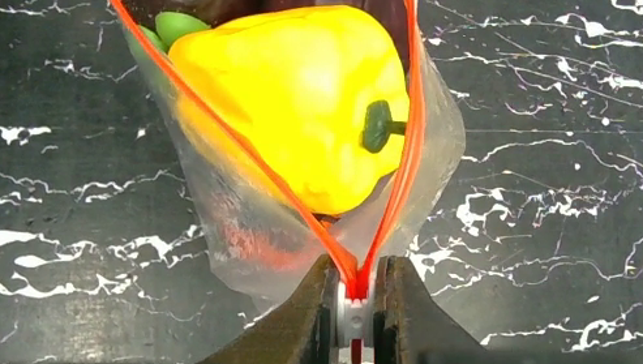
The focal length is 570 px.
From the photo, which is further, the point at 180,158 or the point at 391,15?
the point at 180,158

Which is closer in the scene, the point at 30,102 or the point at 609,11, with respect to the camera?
the point at 30,102

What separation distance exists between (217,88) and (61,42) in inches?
8.93

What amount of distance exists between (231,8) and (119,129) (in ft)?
0.538

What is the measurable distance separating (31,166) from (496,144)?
0.310 meters

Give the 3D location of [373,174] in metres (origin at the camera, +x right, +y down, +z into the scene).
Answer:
(0.020, -0.003, 0.209)

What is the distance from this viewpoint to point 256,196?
0.695ft

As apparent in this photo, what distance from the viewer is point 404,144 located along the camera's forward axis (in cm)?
19.5

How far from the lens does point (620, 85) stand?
0.442 metres

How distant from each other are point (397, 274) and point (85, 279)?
287 mm

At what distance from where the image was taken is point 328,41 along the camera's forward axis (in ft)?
0.645

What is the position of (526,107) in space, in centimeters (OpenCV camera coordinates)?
(15.9, -5.8, 42.5)

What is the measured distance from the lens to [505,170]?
412 mm

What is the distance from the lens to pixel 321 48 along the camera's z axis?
0.640 feet

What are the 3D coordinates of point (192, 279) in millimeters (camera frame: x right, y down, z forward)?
(-80, 62, 366)

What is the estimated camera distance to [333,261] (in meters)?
0.135

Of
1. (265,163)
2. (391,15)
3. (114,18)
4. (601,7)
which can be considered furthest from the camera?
(601,7)

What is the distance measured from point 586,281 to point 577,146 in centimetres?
10.5

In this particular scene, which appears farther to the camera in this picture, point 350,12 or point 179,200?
point 179,200

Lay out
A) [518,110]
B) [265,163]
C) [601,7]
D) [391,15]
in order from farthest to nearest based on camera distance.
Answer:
[601,7], [518,110], [391,15], [265,163]

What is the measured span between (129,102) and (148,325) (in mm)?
142

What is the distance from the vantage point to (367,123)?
20.2cm

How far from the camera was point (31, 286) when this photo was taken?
354 millimetres
